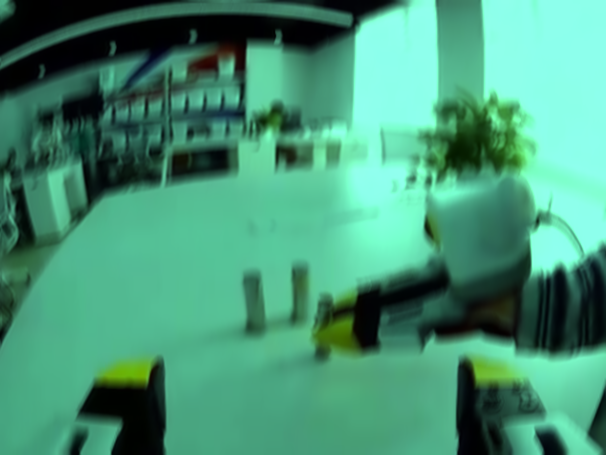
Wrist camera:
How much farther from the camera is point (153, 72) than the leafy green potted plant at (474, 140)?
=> ~11.7 ft
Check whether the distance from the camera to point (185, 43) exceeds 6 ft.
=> yep
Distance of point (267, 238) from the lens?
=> ~1.7 ft
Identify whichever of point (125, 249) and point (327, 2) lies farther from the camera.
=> point (327, 2)
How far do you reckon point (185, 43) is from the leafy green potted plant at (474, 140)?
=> ~18.4 ft
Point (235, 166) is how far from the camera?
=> ~9.7 ft
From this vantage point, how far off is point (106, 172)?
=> ~13.5 ft
